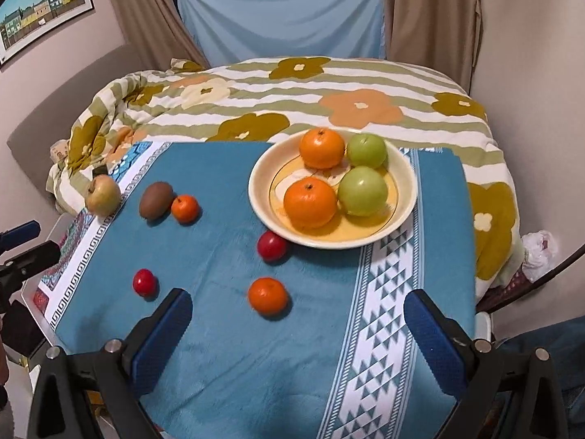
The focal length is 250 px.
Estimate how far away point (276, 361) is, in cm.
20.4
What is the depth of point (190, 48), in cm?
131.8
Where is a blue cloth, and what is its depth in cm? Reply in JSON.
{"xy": [317, 10], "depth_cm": 107.3}
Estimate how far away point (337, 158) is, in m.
0.310
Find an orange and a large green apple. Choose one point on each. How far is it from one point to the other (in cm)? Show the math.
Orange: at (321, 146), depth ≈ 30.3 cm
Large green apple: at (362, 190), depth ≈ 24.9 cm
Difference across the image ≈ 7.2 cm
Depth difference = 30.3 - 24.9 = 5.4 cm
Distance = √(difference across the image² + depth difference²) = √(7.2² + 5.4²) = 9.0 cm
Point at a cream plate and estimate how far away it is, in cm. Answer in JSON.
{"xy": [279, 168], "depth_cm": 34.1}
